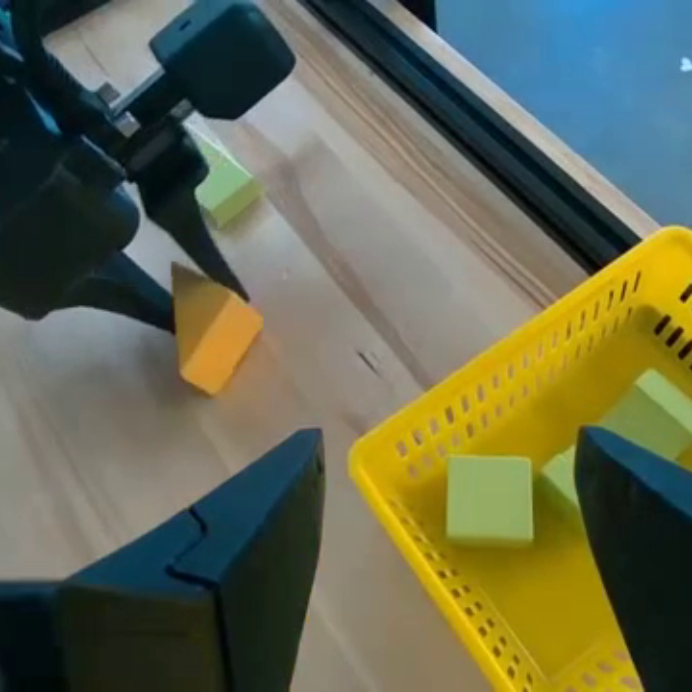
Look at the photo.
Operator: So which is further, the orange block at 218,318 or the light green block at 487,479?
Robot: The orange block.
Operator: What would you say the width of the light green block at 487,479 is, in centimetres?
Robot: 2.9 centimetres.
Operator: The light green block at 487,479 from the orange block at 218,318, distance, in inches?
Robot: 5.4 inches.
